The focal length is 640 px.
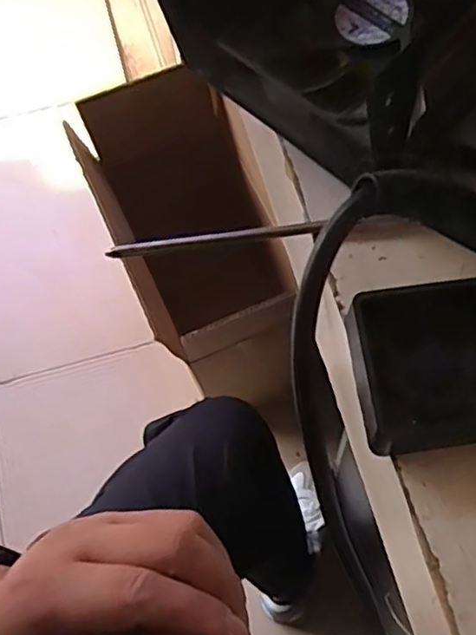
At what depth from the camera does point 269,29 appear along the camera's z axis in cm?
38.7

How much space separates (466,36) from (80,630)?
285 millimetres

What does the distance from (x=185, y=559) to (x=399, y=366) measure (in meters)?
0.124

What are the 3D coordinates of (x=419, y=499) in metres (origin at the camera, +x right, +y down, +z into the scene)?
(0.079, 0.080, 0.260)

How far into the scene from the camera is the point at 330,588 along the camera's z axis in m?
0.915

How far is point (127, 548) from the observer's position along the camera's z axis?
9.33 inches

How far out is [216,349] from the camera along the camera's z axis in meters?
0.824

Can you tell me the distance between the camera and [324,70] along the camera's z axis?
1.133 feet

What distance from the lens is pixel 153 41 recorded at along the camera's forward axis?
162.2 cm

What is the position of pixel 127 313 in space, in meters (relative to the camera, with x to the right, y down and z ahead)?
(-0.232, 0.005, 1.446)

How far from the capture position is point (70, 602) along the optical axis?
0.220 meters

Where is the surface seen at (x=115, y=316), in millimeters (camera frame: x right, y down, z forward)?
(-259, 10, 1448)

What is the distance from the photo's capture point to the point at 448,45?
275 millimetres

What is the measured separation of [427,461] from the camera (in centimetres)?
26.8
